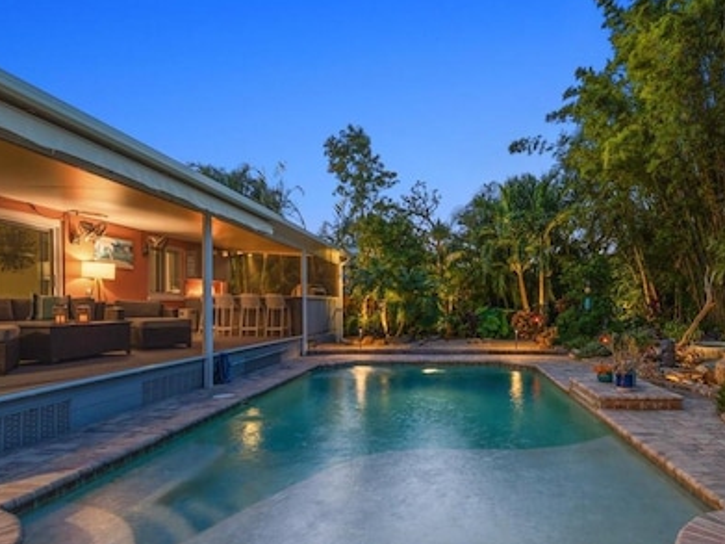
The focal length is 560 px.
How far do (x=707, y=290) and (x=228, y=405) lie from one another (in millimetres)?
8998

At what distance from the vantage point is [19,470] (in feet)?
15.3

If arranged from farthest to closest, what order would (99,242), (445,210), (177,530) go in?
(445,210)
(99,242)
(177,530)

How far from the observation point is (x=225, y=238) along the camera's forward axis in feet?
45.3

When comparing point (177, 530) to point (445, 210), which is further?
point (445, 210)

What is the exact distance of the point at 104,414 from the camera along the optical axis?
6.62 metres

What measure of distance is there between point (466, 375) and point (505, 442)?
4.95m

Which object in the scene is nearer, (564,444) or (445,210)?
(564,444)

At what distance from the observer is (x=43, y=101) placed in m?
4.97

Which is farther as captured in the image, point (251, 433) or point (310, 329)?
point (310, 329)

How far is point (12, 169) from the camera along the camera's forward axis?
7414 millimetres

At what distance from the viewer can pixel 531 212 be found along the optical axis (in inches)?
649

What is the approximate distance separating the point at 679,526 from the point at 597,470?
1.35 m

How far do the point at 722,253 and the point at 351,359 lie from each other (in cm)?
789

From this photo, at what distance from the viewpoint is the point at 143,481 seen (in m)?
4.86

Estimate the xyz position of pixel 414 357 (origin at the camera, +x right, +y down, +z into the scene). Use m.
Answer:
(1.26, 2.00, 12.83)

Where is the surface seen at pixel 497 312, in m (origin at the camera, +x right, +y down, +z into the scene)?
(4.31, 1.30, 17.06)

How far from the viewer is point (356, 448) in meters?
5.97

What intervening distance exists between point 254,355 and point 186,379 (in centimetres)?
249

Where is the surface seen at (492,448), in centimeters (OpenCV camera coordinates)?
(142, 192, 577)

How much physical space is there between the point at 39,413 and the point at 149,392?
1884 mm

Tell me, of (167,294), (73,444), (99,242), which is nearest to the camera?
(73,444)

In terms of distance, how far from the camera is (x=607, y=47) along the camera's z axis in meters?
11.5
